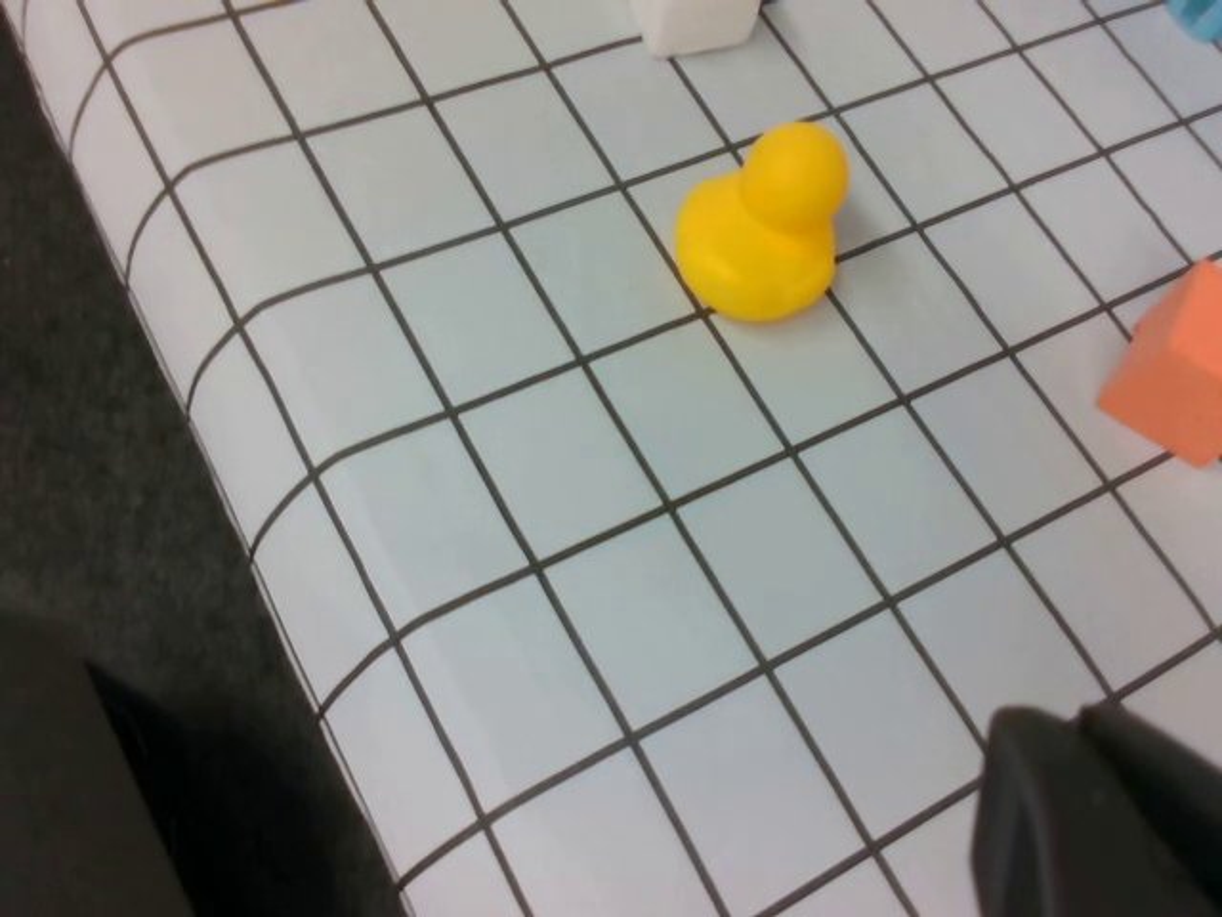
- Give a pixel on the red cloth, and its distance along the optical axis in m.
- No red cloth in view, so I can't say.
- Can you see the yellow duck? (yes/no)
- yes
